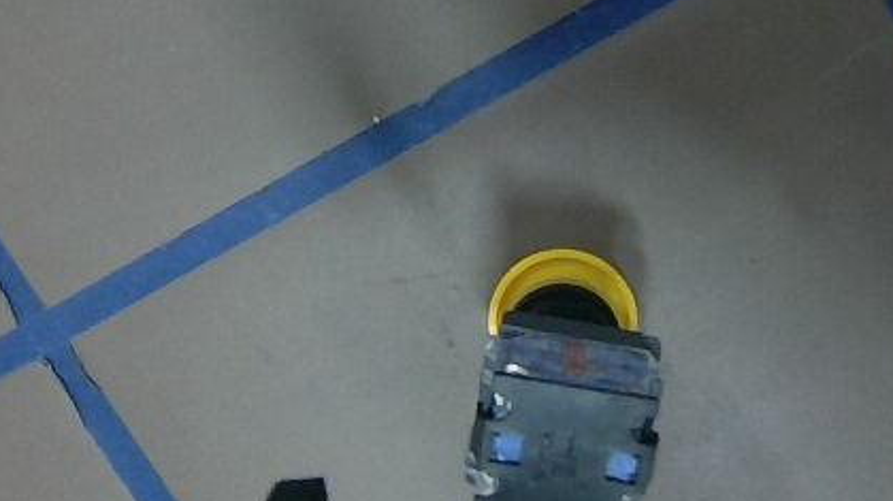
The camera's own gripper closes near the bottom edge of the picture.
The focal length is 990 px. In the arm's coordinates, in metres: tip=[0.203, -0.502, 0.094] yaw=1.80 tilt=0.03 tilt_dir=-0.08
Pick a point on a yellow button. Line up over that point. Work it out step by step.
Yellow button: at (563, 421)
Where the gripper would land: (612, 405)
Gap right in the image ≈ -0.009 m
Gap up in the image ≈ -0.003 m
Image right, in the arm's axes = (cos(yaw), sin(yaw)) = (cos(1.80), sin(1.80)) = (-0.227, 0.974)
Image up, in the arm's axes = (-sin(yaw), cos(yaw)) = (-0.974, -0.227)
Move = gap right * image right + gap up * image up = -0.009 * (-0.227, 0.974) + (-0.003) * (-0.974, -0.227) = (0.005, -0.008) m
Goal = tip + move = (0.203, -0.502) + (0.005, -0.008) = (0.208, -0.510) m
Distance to move = sqrt(0.005^2 + (-0.008)^2) = 0.009 m
Lined up before the move (within 0.02 m)? 0.009 < 0.02, so yes
